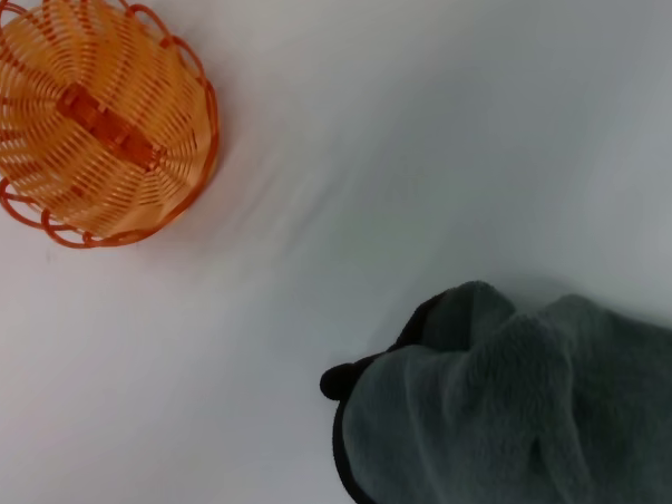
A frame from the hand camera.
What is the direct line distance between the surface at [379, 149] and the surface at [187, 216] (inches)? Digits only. 3.6
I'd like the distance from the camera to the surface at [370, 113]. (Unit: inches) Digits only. 11.9
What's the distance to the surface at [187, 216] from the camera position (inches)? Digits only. 12.4
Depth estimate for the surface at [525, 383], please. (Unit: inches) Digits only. 7.5
